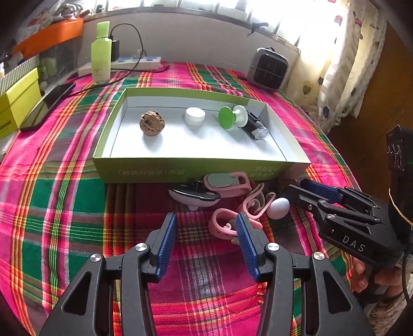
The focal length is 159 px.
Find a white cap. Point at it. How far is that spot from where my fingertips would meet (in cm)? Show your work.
Where the fingertips would meet: pixel (206, 217), depth ≈ 13.1 cm
White cap: pixel (195, 116), depth ≈ 19.8 cm
Ahead = object depth − fingertip depth = 19.8 − 13.1 = 6.7 cm
Right of the fingertips ≈ -1.4 cm
Down from the fingertips ≈ -11.3 cm
Total distance = √(ahead² + right² + down²) = √(6.7² + (-1.4)² + (-11.3)²) = 13.2 cm
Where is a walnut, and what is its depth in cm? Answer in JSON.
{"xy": [152, 123], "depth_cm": 16.8}
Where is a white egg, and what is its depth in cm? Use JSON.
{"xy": [278, 205], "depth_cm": 14.3}
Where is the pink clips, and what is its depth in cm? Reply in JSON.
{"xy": [227, 227], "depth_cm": 12.2}
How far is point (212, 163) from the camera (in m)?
0.137
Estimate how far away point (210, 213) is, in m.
0.145
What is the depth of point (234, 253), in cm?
12.5
